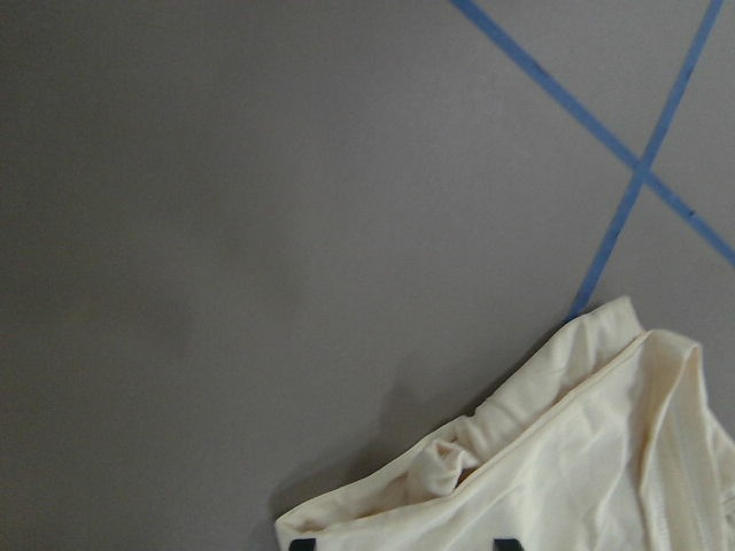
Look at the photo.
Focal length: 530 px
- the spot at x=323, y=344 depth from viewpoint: 25.4 cm.
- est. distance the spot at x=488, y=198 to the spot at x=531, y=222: 3.1 cm.
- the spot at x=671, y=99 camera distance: 33.8 cm.
